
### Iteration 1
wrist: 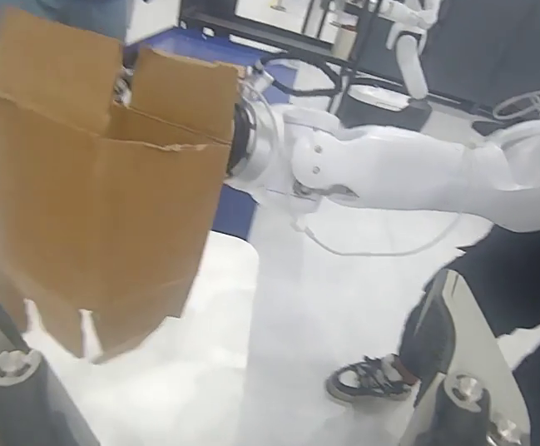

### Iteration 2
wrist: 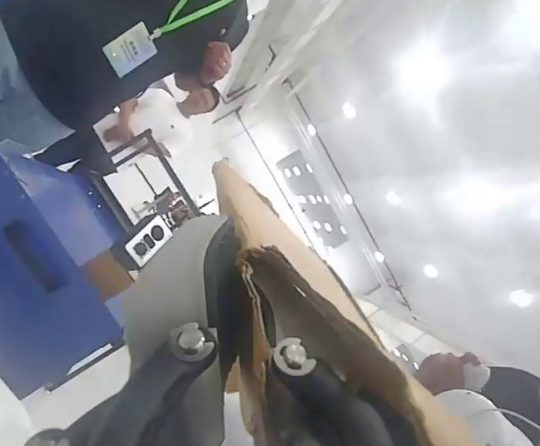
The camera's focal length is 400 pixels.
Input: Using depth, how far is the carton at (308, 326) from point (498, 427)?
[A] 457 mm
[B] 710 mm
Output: A
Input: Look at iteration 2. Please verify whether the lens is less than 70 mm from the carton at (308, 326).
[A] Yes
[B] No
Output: B
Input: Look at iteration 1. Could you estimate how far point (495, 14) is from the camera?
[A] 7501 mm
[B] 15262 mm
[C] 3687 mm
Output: C
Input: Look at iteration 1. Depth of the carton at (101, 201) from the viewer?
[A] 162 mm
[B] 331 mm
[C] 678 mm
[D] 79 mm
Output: A
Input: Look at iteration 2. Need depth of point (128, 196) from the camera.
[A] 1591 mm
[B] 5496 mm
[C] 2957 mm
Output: B
